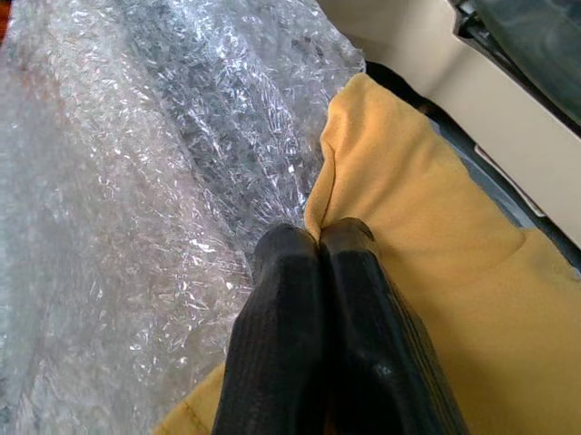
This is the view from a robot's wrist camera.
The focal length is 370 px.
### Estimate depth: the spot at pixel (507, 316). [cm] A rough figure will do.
around 9 centimeters

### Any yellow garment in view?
yes

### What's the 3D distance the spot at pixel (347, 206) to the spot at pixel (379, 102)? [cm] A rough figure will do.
around 4 centimeters

